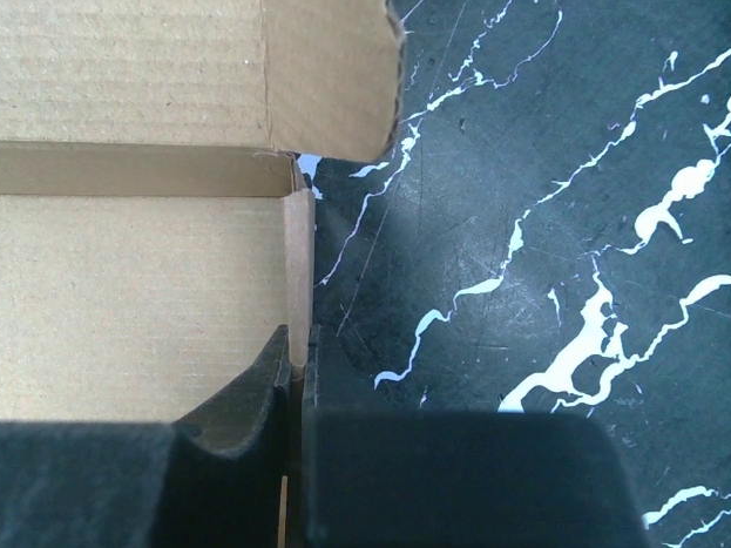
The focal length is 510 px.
I'd like the distance from the camera to the surface at (332, 300).
A) 3.3 inches B) 6.4 inches
-> B) 6.4 inches
I'd like the distance from the camera to the surface at (520, 214).
A) 6.2 inches B) 13.3 inches C) 9.1 inches
-> A) 6.2 inches
I'd like the distance from the camera to the surface at (19, 174).
A) 10.0 inches B) 5.2 inches
-> B) 5.2 inches
I'd like the distance from the camera to the surface at (603, 320).
A) 3.2 inches B) 6.2 inches
-> B) 6.2 inches
I'd like the distance from the camera to the surface at (5, 41).
A) 4.3 inches B) 0.9 inches C) 2.0 inches
-> A) 4.3 inches
I'd like the distance from the camera to the surface at (479, 469).
A) 1.3 inches B) 0.4 inches C) 0.7 inches
-> A) 1.3 inches
